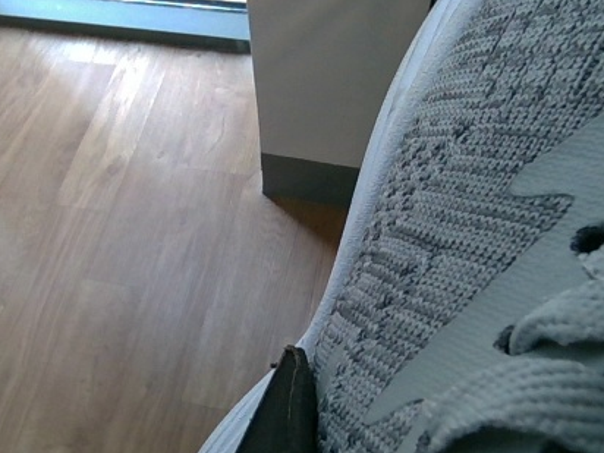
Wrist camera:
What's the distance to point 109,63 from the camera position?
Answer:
About 111.0 cm.
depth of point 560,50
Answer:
About 8.6 cm.
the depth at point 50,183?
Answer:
About 95.5 cm.
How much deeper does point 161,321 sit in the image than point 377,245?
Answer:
About 72.2 cm.
